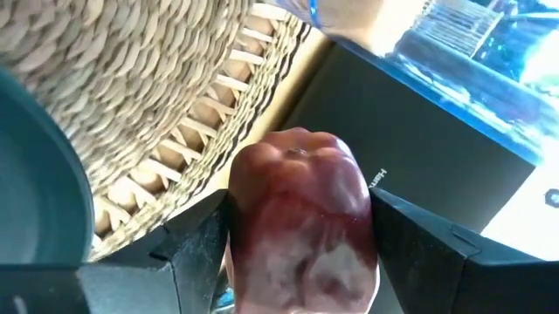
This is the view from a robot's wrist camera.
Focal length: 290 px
Which way to the dark teal plate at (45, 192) from the tool tip, left or right? -> Left, no doubt.
Up-down offset from the TCP line to the dark teal plate, per the wrist camera? -> The dark teal plate is 0.6 inches up.
Could you work out how far sideways the hand has to go to line up with the red apple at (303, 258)? -> 0.1 inches to the left.
